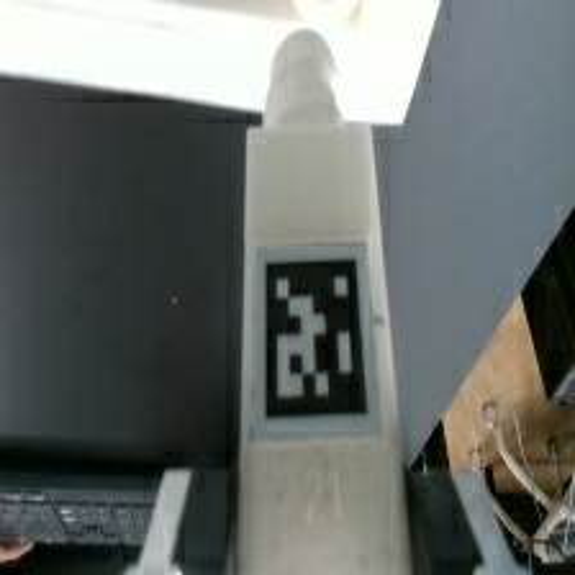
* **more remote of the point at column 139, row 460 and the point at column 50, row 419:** The point at column 139, row 460.
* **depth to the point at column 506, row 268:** 11.9 inches.
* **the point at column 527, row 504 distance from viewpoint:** 95.0 inches.
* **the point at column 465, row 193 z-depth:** 10.3 inches.
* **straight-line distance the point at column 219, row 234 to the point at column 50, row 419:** 9.0 inches.
